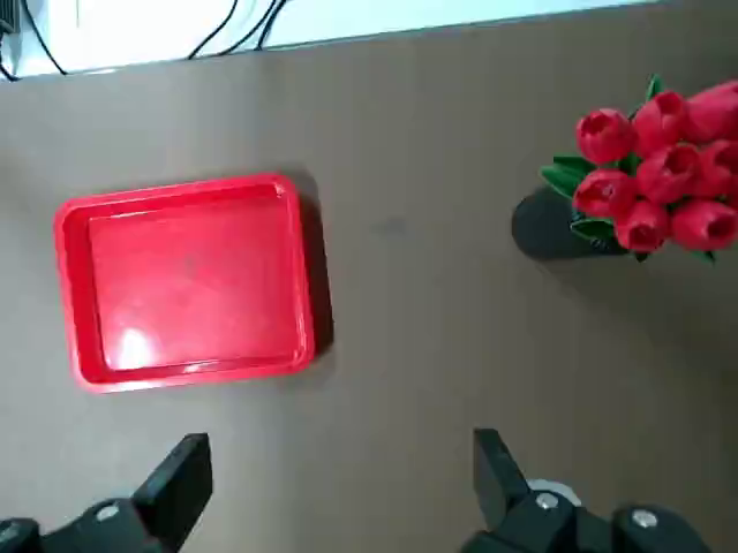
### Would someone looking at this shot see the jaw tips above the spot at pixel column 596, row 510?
yes

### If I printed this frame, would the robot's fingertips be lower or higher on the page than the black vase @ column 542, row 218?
lower

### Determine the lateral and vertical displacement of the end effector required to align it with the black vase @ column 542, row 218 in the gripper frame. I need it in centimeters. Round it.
right 20 centimeters, up 8 centimeters

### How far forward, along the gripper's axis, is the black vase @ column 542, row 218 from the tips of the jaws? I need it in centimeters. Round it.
~35 centimeters

